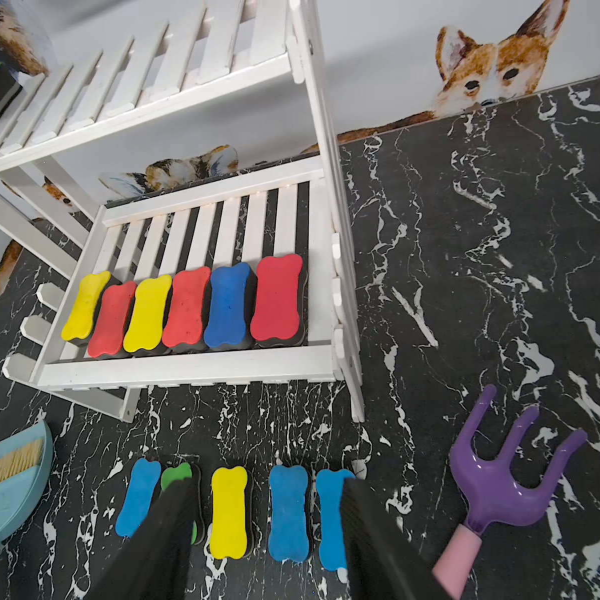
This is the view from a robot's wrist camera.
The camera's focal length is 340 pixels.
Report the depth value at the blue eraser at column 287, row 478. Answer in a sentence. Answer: The z-distance from the camera to the blue eraser at column 287, row 478 is 32.0 centimetres.
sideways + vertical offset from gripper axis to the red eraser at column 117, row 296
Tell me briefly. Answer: Move 14.5 centimetres to the left and 4.8 centimetres down.
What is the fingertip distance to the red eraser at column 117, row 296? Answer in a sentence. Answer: The Euclidean distance from the gripper fingertips to the red eraser at column 117, row 296 is 27.1 centimetres.
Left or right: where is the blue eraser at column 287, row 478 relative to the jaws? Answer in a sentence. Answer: To grasp the blue eraser at column 287, row 478, the jaws have to slide right.
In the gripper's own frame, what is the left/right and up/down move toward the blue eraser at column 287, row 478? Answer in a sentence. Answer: It's 1.7 centimetres to the right and 19.3 centimetres down in the gripper's frame.
